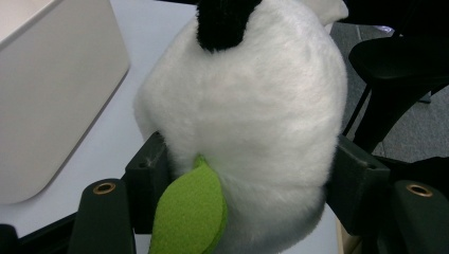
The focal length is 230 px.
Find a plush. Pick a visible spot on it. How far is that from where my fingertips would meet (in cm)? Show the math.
Where the fingertips would meet: pixel (245, 140), depth ≈ 11.2 cm
Plush: pixel (240, 97), depth ≈ 7.3 cm
Forward = object depth − fingertip depth = 7.3 − 11.2 = -3.9 cm
Right of the fingertips ≈ -0.5 cm
Down from the fingertips ≈ -1.6 cm
Straight-line distance = √(forward² + right² + down²) = √((-3.9)² + (-0.5)² + (-1.6)²) = 4.2 cm
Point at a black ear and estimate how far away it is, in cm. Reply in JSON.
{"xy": [214, 36], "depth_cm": 7.2}
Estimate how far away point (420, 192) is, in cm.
6.5
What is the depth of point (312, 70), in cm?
7.2
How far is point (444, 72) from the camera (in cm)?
33.9
